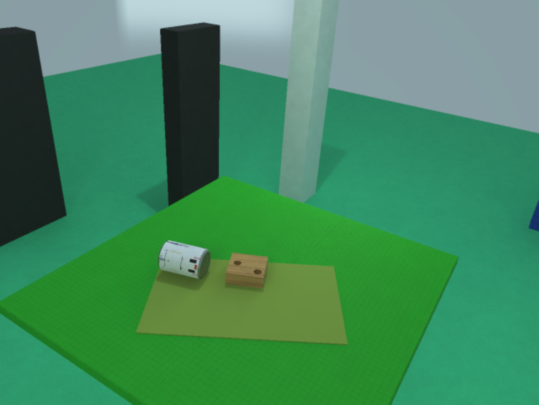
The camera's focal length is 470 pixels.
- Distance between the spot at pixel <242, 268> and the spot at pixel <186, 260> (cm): 13.8
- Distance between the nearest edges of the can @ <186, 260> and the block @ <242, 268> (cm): 4.8
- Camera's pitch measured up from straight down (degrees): 61
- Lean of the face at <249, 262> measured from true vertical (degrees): 90
